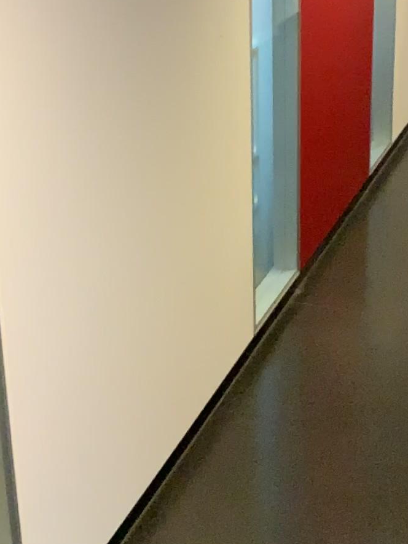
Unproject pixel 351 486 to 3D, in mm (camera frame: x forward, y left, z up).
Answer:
(2479, -365, -520)

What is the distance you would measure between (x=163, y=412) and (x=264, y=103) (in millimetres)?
1086

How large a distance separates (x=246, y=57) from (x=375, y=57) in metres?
1.40

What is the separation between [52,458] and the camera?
1970 mm

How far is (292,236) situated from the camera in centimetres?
340

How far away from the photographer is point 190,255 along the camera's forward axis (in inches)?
98.2

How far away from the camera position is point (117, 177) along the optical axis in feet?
6.64

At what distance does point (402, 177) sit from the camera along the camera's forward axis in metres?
4.45

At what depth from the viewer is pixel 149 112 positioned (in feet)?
6.96

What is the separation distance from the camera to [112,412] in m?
2.15

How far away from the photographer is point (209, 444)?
268 centimetres

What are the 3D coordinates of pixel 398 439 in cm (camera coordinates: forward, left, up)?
(264, -51, -44)

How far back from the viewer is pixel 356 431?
2691 millimetres

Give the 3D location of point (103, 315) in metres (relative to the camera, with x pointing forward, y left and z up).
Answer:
(2.05, 0.21, -0.09)
